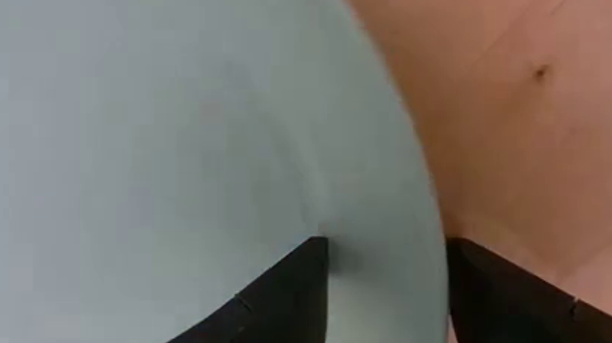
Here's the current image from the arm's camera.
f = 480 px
the pale green plate near (121, 134) fingertip range - 6.8 centimetres.
